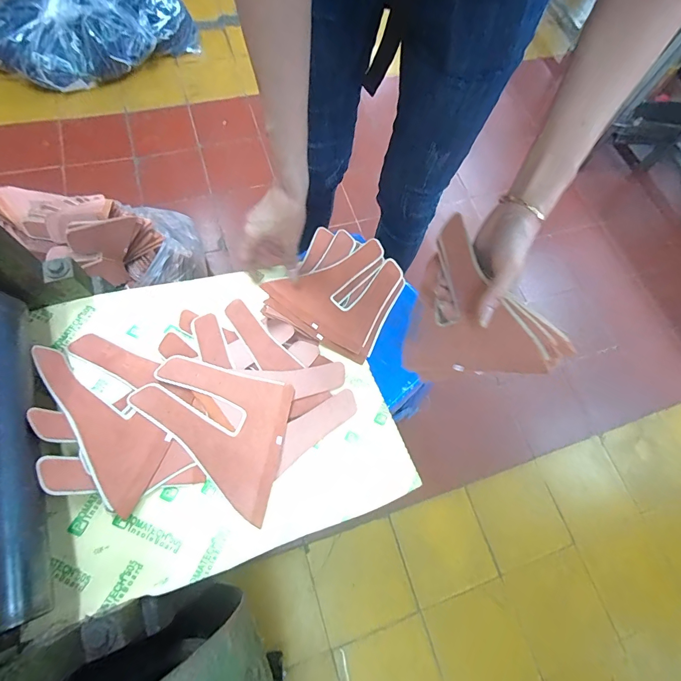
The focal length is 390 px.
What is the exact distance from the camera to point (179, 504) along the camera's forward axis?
15.75 inches

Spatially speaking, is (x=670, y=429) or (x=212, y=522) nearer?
(x=212, y=522)

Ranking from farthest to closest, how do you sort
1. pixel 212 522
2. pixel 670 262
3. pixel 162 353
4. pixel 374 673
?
pixel 670 262
pixel 374 673
pixel 162 353
pixel 212 522

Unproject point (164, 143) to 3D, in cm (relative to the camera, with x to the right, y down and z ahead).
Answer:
(-55.9, -62.6, 122.5)

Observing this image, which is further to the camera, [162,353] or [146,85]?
[146,85]

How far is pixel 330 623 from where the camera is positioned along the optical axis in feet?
2.574

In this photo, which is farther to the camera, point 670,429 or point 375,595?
point 670,429

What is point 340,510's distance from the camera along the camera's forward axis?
1.442 ft

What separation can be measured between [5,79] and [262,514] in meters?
1.607

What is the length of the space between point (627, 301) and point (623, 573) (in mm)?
805

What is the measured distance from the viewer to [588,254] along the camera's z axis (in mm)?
1318

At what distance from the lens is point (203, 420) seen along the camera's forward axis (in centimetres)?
43.3

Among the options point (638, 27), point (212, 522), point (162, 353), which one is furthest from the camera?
point (162, 353)

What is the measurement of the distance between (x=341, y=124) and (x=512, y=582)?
972 mm

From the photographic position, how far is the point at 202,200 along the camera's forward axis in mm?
1166

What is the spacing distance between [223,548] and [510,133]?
4.478 feet

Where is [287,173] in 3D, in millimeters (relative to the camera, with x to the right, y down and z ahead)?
(-59, -184, 426)

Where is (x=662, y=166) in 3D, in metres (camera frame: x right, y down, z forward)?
(1.091, -0.591, 1.305)

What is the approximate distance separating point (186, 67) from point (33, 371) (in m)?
1.376

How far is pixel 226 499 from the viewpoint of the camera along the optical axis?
0.413 m

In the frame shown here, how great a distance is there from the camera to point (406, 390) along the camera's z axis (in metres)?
0.517

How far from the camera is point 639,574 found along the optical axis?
2.832 feet

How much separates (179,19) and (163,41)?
0.102 metres
